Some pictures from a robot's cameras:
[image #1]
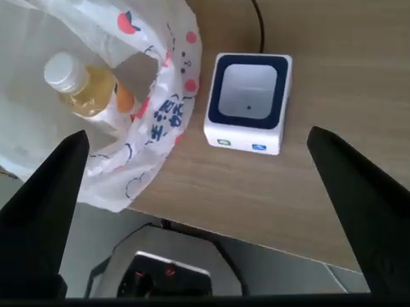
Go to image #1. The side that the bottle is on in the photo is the left.
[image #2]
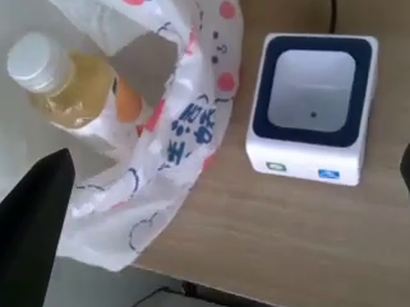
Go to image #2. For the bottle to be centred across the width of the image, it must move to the right.
